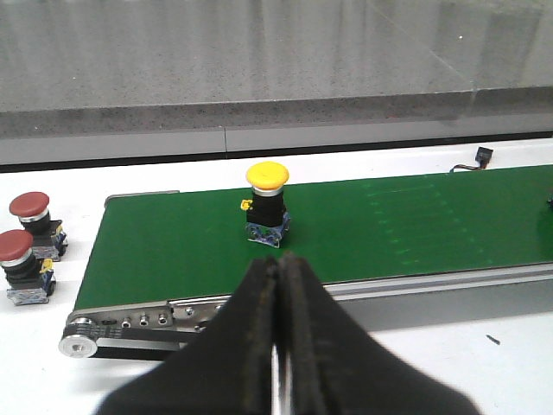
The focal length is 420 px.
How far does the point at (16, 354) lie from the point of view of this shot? It's 0.384 m away.
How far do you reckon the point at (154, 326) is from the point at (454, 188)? I'd say 0.342 m.
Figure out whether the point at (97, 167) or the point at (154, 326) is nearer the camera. Should be the point at (154, 326).
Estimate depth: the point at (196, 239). Approximately 0.408 m.
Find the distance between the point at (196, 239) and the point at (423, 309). Roughly 0.237 m in a straight line.
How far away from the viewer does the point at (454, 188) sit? Somewhere near 0.473 m.
